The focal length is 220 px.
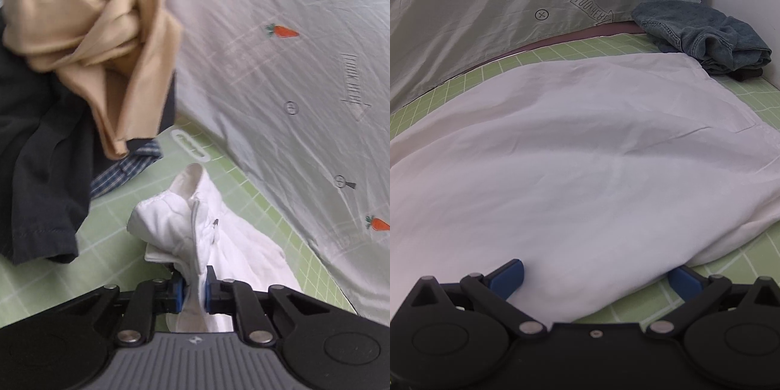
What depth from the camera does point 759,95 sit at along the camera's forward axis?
0.301 metres

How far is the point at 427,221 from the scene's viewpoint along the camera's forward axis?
0.160 m

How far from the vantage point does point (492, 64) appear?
0.395m

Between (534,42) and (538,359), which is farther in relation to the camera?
(534,42)

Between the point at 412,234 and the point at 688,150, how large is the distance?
0.264 metres

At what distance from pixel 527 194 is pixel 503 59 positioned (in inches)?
15.86

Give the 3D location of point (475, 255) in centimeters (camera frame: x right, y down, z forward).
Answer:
(-8.2, 4.3, 14.7)

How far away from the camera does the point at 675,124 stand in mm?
184

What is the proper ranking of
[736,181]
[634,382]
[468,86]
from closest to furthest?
[634,382], [736,181], [468,86]

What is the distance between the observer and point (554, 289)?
130 mm

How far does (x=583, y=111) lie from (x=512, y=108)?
0.323 feet

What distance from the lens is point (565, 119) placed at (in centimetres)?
18.8

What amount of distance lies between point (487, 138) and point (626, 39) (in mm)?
437

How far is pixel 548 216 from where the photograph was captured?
16.2 cm

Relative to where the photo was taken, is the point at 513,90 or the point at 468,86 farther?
the point at 468,86

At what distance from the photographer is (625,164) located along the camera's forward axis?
18.2 cm

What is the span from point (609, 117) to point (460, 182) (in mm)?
145

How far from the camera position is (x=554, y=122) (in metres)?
0.189

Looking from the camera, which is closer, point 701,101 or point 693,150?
point 693,150

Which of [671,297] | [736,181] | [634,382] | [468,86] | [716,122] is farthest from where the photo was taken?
[468,86]

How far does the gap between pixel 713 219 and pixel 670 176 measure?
0.052m

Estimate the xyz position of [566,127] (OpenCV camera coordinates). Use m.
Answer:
(-0.017, -0.059, 0.188)

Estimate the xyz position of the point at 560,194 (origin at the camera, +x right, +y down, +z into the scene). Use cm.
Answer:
(-1.9, 0.0, 17.0)
